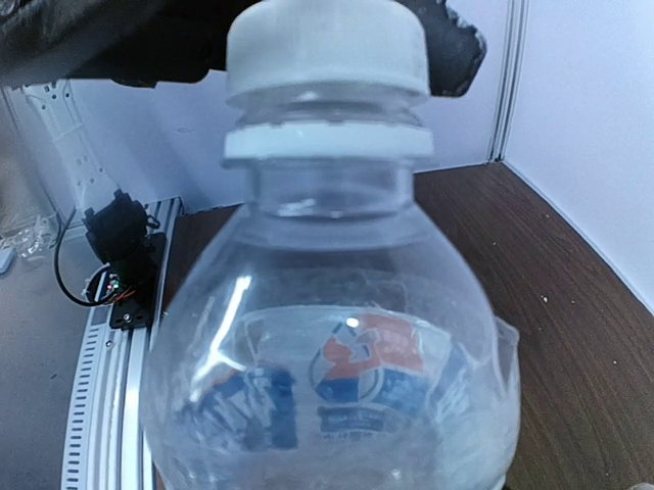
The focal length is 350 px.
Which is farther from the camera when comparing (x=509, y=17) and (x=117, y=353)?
(x=509, y=17)

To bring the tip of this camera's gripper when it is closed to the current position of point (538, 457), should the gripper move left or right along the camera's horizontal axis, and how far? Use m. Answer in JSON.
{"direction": "right", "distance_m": 0.211}

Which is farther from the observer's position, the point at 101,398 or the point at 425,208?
the point at 425,208

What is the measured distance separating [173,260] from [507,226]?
0.558m

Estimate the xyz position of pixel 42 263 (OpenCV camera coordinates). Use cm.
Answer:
(-57.7, 4.2, 52.1)

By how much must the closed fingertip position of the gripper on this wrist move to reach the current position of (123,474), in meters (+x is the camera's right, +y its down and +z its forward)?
(-0.228, 0.196, 0.177)

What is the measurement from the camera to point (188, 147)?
23.35 inches

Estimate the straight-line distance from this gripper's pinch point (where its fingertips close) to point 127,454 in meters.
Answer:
0.349

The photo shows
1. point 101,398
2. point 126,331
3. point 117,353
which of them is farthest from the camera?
point 126,331

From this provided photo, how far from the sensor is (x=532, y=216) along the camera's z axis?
0.554 m

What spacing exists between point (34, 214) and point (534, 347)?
3.069 feet

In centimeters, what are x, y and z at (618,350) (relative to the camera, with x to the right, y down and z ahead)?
(38.6, 14.5, 33.9)

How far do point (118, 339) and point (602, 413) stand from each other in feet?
2.059

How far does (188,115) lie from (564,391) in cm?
70.3

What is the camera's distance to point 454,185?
638 millimetres

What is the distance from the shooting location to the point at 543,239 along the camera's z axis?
1.669 ft

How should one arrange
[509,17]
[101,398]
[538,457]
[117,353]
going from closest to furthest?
[538,457] < [101,398] < [117,353] < [509,17]

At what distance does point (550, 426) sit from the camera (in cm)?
28.9

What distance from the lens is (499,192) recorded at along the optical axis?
2.017ft

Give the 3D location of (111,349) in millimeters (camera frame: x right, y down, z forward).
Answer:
(-300, 145, 391)

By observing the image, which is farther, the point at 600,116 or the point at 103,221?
the point at 600,116

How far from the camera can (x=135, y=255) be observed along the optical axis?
17.37 inches

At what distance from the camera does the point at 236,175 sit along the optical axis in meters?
0.644

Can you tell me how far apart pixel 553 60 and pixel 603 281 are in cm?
41.4

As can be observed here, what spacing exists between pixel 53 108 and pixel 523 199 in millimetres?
764

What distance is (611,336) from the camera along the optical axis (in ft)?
1.173

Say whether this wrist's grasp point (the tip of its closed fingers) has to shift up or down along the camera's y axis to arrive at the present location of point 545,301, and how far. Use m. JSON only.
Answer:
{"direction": "down", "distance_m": 0.027}
